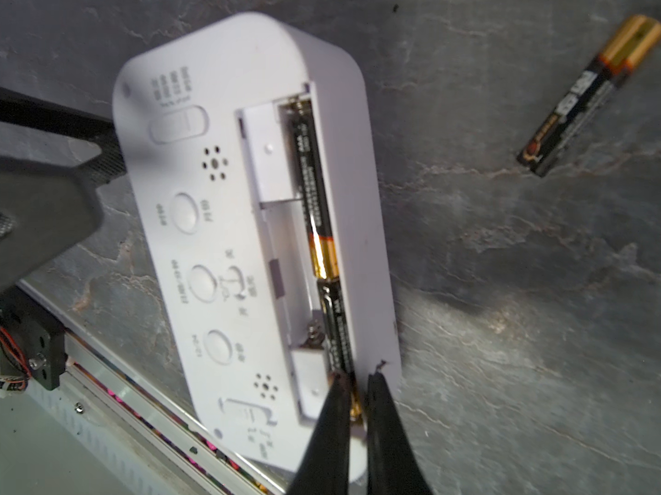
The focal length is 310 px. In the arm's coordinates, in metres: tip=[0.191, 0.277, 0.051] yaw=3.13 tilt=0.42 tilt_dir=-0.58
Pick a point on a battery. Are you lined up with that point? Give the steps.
Battery: at (620, 57)
Going straight down, the gripper lands at: (359, 390)
Gap right in the picture ≈ 0.061 m
Gap up in the picture ≈ 0.092 m
Picture right, in the arm's axes = (cos(yaw), sin(yaw)) = (cos(3.13), sin(3.13)) = (-1.000, 0.012)
Picture up, in the arm's axes = (-sin(yaw), cos(yaw)) = (-0.012, -1.000)
Move = gap right · picture right + gap up · picture up = 0.061 · (-1.000, 0.012) + 0.092 · (-0.012, -1.000) = (-0.062, -0.091) m
New position = tip + move = (0.191, 0.277) + (-0.062, -0.091) = (0.129, 0.186) m
Length of the move = √((-0.062)² + (-0.091)²) = 0.110 m
Lined up (within 0.02 m)? 0.110 ≥ 0.02, so no
